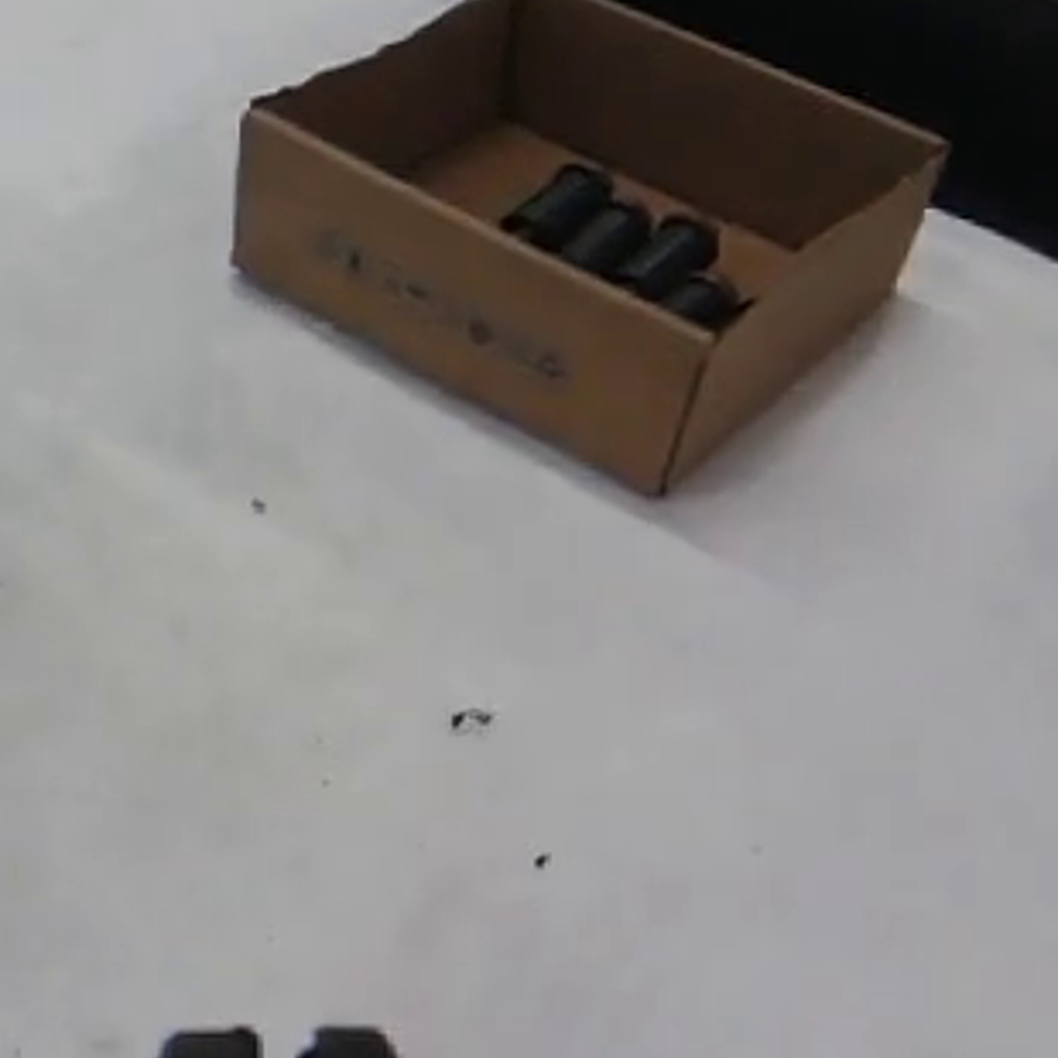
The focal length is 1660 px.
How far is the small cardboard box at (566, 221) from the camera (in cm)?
49.5
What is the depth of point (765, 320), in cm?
44.2
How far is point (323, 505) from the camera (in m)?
0.436
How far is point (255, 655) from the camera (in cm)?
39.5
